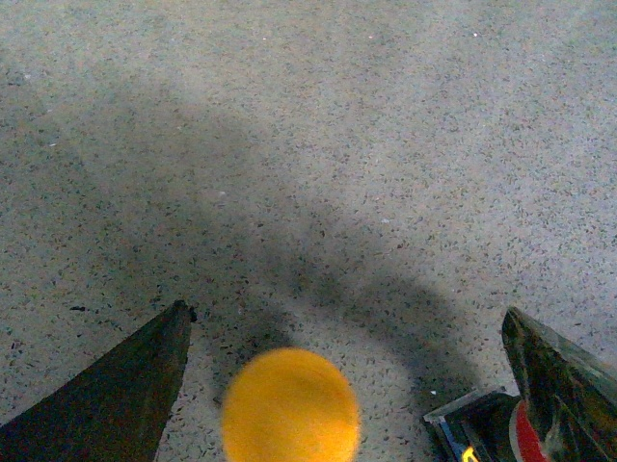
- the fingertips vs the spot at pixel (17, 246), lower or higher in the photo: Lower
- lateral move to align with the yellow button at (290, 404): 1.4 centimetres to the left
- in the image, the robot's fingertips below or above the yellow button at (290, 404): Above
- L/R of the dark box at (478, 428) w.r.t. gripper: Right
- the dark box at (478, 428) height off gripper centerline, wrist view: 6.2 centimetres down
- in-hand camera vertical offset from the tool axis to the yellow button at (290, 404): 1.9 centimetres down
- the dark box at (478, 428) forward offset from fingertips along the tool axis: 0.9 centimetres
